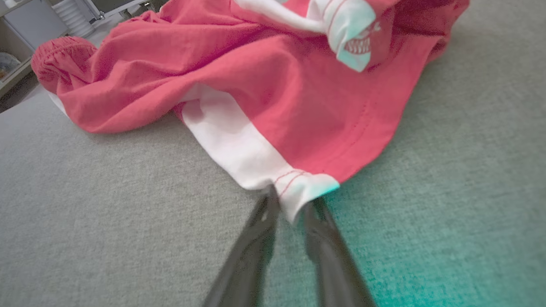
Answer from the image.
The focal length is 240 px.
Input: Say the depth of the point at column 66, row 260.
(1) 7 centimetres
(2) 12 centimetres
(3) 22 centimetres
Output: 2
Input: Estimate the real-world distance between the point at column 86, row 236 and the point at column 451, row 177.
(1) 74 centimetres
(2) 151 centimetres
(3) 18 centimetres
(4) 36 centimetres
Output: 3
Input: The point at column 451, row 177 and the point at column 86, row 236: which is further from the camera?
(1) the point at column 451, row 177
(2) the point at column 86, row 236
Output: 2
Input: Between the point at column 504, row 166 and the point at column 191, row 144, which is nearer the lens?
(1) the point at column 191, row 144
(2) the point at column 504, row 166
Output: 2
Input: Next, the distance between the point at column 191, row 144 and the point at column 504, row 166.
(1) 15 centimetres
(2) 10 centimetres
(3) 24 centimetres
(4) 39 centimetres
Output: 1
Input: What's the camera depth reading for the point at column 496, row 268?
(1) 4 centimetres
(2) 7 centimetres
Output: 2
